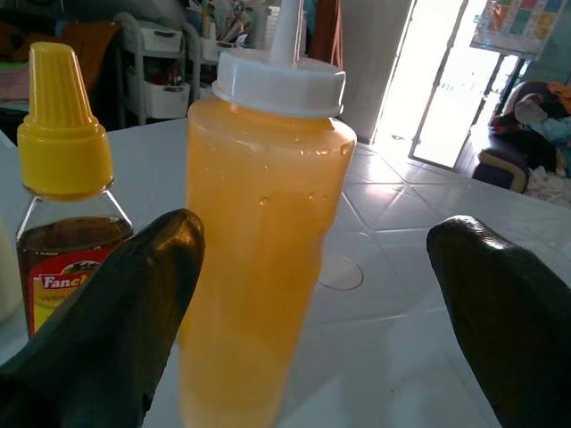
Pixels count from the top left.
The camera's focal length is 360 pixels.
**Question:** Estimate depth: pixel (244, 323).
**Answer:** About 5.2 inches.

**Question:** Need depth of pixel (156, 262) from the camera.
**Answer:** About 2.8 inches.

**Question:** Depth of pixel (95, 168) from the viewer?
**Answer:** About 5.4 inches.

